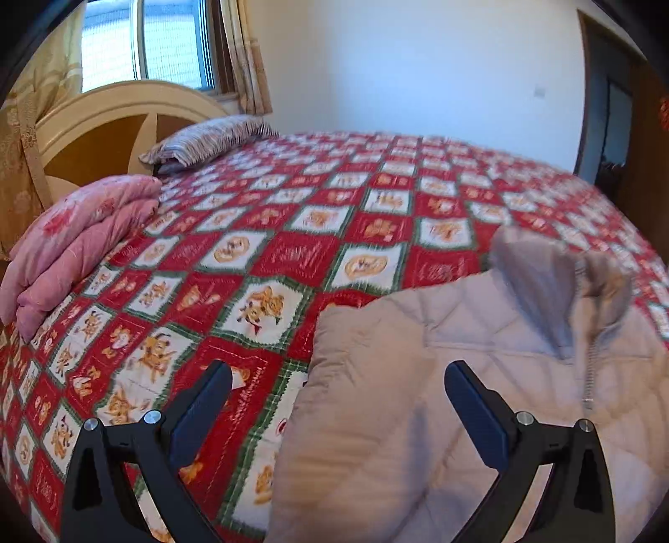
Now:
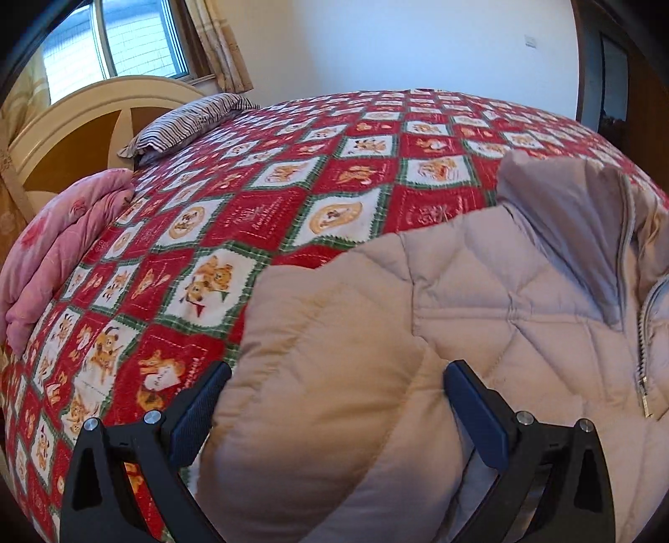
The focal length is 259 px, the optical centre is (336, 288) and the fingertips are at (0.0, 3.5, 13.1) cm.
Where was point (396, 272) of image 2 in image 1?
[414, 317]
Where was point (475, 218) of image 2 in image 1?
[470, 281]
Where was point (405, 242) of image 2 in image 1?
[420, 297]
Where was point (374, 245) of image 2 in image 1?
[399, 297]
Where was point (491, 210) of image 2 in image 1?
[483, 275]
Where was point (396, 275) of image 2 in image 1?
[414, 319]
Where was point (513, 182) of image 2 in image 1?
[501, 255]
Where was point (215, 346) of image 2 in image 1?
[275, 359]
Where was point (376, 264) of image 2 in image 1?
[401, 311]
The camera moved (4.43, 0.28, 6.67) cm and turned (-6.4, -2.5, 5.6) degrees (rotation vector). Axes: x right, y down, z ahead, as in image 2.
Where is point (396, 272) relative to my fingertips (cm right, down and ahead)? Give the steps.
In image 1: (414, 317)
Lens distortion: too large to triangulate
Depth by eye: about 14.0 cm
Right of the camera = (x - centre x) * depth / focal length = (396 - 336) * 14.0 / 259 = 3.2 cm
Down from the camera = (y - centre y) * depth / focal length = (272 - 288) * 14.0 / 259 = -0.9 cm
Offset = (right, down, depth) - fingertips = (3.2, -0.9, 14.0) - (0.0, 3.5, 13.1) = (3.2, -4.4, 0.9) cm
Between the fingers? no
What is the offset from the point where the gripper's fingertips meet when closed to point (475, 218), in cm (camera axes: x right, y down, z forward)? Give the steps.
In image 1: (470, 281)
Lens distortion: too large to triangulate
Depth by eye: about 15.3 cm
Right of the camera: about 9.4 cm
Down from the camera: about -4.8 cm
Offset = (right, down, depth) - fingertips = (9.4, -4.8, 15.3) - (0.0, 3.5, 13.1) = (9.4, -8.3, 2.2) cm
Between the fingers? no
